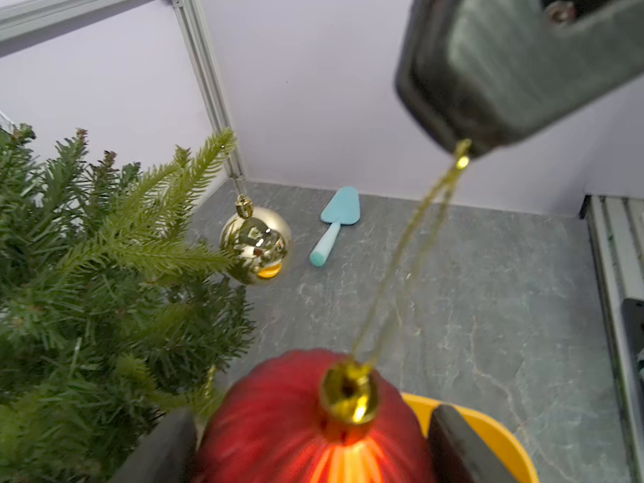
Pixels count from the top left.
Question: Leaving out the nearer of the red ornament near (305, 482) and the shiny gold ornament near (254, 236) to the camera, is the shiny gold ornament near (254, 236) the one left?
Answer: yes

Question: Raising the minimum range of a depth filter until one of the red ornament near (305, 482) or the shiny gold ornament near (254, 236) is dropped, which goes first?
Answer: the red ornament

